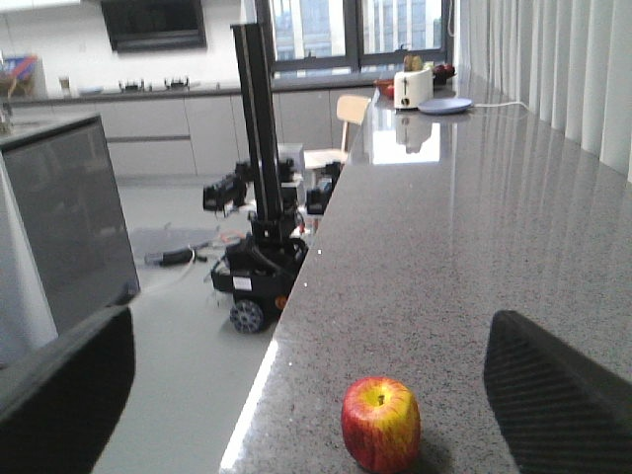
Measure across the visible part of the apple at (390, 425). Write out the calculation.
Real span ≈ 6.6 cm
Edges: (342, 425), (420, 425)
Span in pixels = 420 - 342 = 78 px
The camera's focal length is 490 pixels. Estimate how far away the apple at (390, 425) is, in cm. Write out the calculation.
Depth = focal length * real span / span in pixels = 490 * 6.6 / 78 = 41.5 cm
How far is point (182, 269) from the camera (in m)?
2.796
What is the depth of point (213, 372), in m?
1.901
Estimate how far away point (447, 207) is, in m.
1.032
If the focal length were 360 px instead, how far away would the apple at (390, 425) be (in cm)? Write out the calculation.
Depth = focal length * real span / span in pixels = 360 * 6.6 / 78 = 30.5 cm
